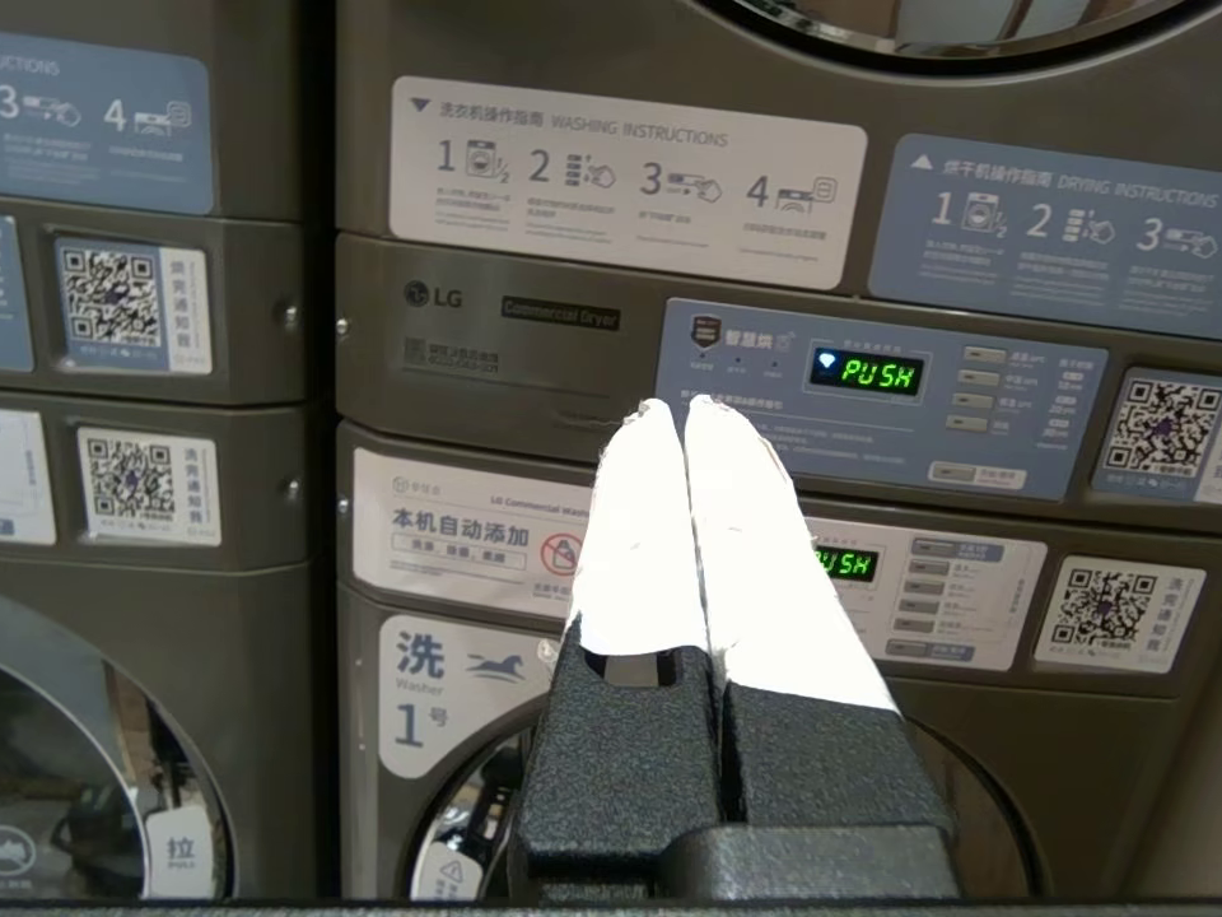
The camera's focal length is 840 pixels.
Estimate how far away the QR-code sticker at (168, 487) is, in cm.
60.8
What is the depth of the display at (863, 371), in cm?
53.0
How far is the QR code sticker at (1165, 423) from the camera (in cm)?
56.9
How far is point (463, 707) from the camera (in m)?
0.643
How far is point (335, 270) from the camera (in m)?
0.569
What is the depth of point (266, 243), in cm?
56.8
